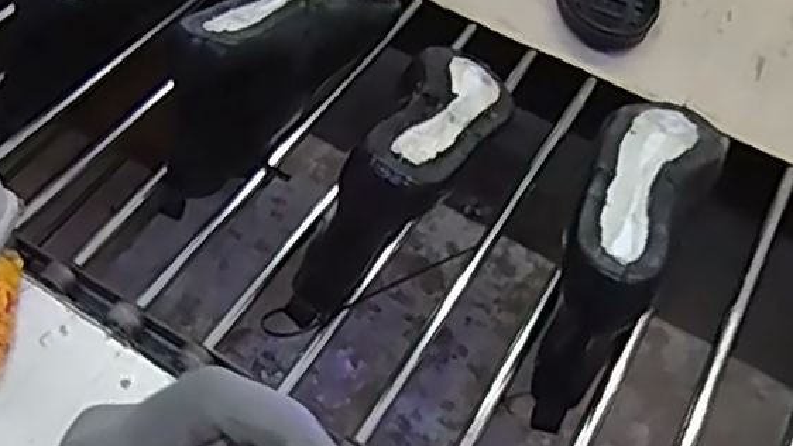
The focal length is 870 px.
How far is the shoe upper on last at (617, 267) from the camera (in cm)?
63.2
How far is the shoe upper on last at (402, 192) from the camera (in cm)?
63.6
